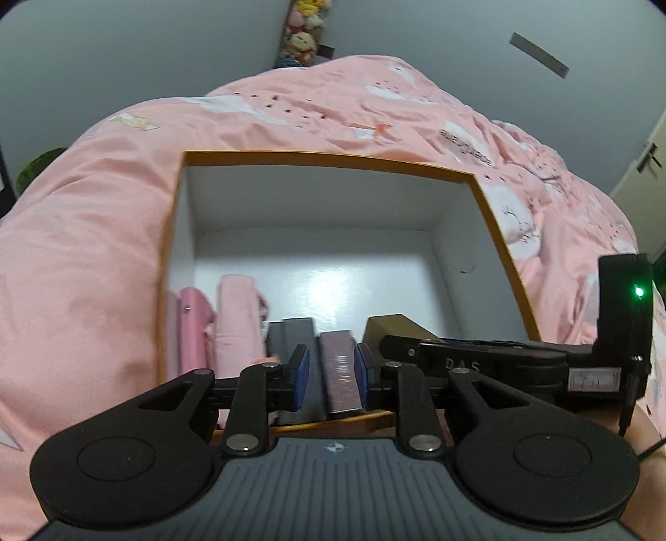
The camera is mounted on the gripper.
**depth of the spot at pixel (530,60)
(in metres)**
It's 1.307 metres away.

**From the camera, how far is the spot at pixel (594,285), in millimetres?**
That's 301 millimetres.

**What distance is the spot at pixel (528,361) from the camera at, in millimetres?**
The camera is 125 millimetres from the spot at pixel (528,361).

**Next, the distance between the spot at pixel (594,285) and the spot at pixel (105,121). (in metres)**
That's roughly 0.660 metres.

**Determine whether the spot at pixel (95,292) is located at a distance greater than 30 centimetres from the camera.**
No.

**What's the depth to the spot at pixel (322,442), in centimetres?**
Approximately 6.1 centimetres.

